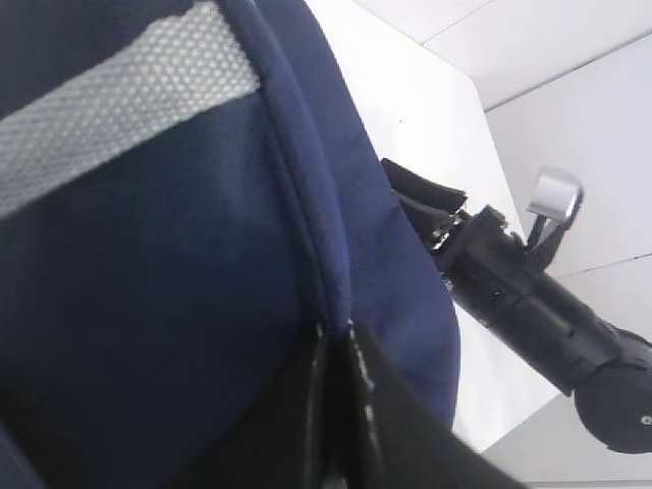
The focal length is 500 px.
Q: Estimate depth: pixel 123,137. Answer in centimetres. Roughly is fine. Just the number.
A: 10
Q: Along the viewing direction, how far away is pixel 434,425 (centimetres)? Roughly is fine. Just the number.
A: 8
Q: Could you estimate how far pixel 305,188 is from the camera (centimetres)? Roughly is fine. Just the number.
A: 10
